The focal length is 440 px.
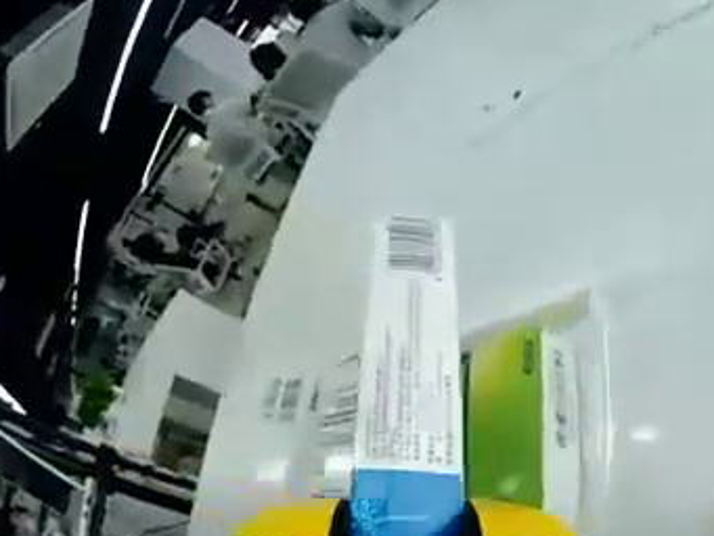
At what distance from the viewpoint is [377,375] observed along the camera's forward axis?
0.118 meters

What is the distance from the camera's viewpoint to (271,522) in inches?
3.55

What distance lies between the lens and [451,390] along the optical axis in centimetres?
11.5

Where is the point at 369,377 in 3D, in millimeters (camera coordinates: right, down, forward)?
(3, 30, 118)

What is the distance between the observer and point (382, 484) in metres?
0.098

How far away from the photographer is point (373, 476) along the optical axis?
0.099m

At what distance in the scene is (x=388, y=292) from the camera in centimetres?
13.7

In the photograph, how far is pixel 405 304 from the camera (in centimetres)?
13.3

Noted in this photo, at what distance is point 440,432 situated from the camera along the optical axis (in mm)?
106

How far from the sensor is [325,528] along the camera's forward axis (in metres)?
0.084
